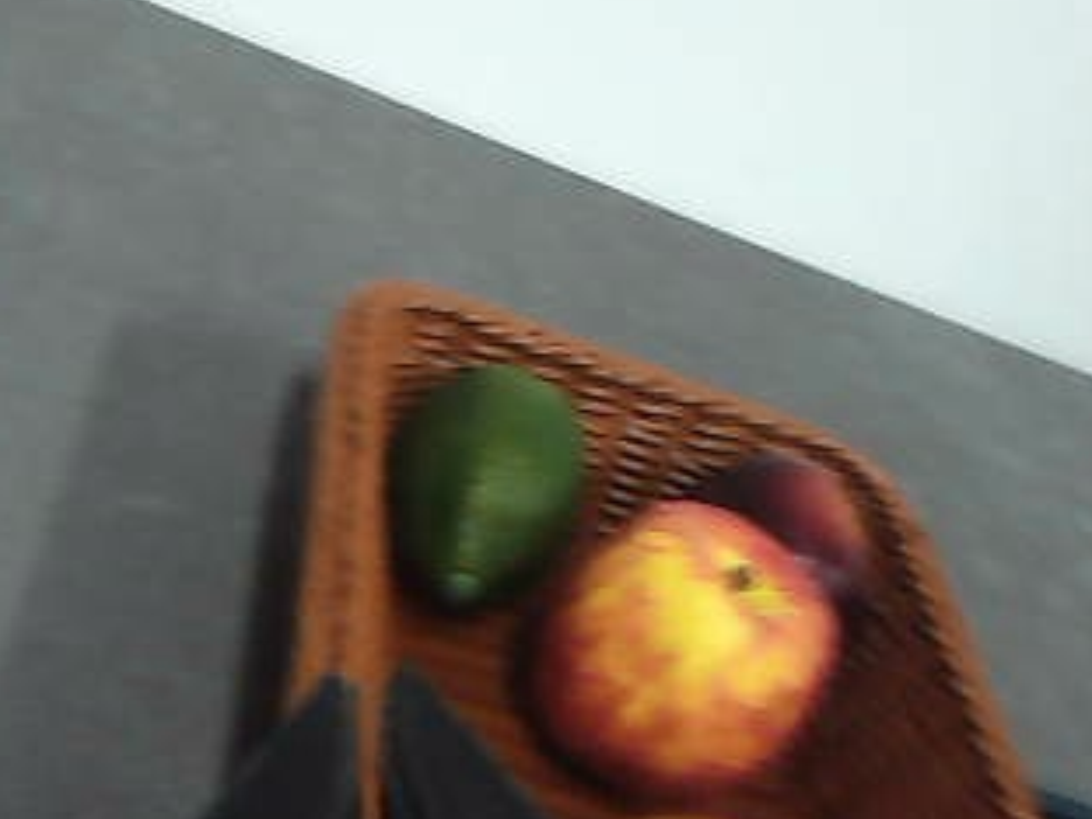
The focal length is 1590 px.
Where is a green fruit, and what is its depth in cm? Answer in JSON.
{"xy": [491, 442], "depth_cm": 43.0}
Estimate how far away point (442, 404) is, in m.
0.44
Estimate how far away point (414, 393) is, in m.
0.48
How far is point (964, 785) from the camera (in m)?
0.41
